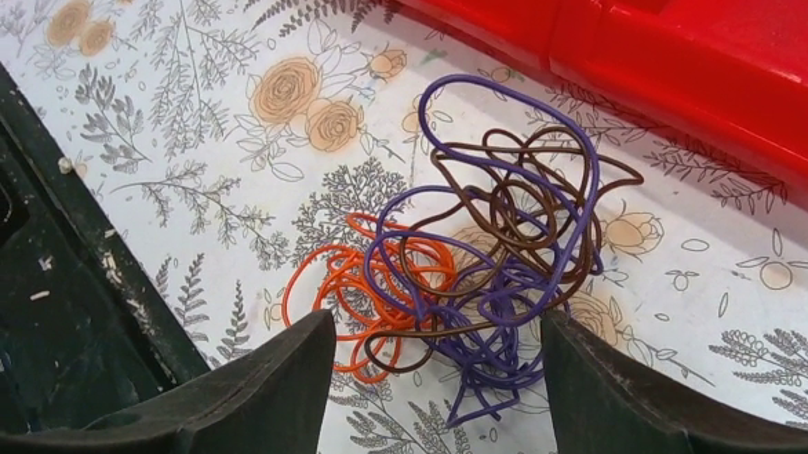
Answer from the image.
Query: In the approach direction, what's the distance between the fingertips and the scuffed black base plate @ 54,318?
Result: Roughly 7.3 cm.
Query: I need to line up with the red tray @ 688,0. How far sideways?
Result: 9.7 cm right.
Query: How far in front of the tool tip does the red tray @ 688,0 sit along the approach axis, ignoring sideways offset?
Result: Roughly 12.9 cm.
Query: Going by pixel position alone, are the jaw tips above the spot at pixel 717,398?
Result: Yes.
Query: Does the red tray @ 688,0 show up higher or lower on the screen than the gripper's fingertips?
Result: Higher.
